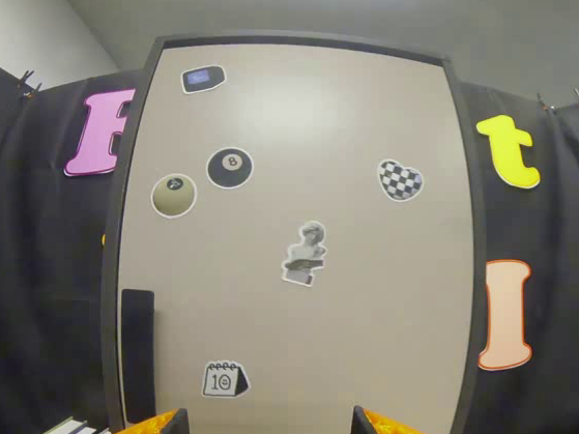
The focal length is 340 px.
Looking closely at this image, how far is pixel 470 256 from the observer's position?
318 millimetres

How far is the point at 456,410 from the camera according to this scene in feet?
0.897

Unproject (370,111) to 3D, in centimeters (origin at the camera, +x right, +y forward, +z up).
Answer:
(8.8, 35.4, 13.7)

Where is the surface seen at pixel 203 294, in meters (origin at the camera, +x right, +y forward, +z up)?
(-0.079, 0.294, -0.079)

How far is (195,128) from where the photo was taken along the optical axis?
1.109 ft

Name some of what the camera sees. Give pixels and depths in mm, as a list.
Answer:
- tall shoe cabinet (293,309): 296 mm
- dark vertical handle (137,353): 264 mm

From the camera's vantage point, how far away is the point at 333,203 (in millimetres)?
324

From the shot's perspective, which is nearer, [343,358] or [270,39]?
[343,358]

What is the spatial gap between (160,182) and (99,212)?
61.1 cm

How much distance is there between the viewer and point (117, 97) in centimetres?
90.4

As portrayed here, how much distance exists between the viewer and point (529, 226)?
32.08 inches

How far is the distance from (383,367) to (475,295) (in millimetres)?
130

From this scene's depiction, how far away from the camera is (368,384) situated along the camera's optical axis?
0.279m

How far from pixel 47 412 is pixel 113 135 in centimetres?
94.8

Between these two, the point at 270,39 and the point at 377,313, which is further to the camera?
the point at 270,39

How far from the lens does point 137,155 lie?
0.328 m

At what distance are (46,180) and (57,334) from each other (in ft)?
1.698

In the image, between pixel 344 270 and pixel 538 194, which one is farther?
pixel 538 194
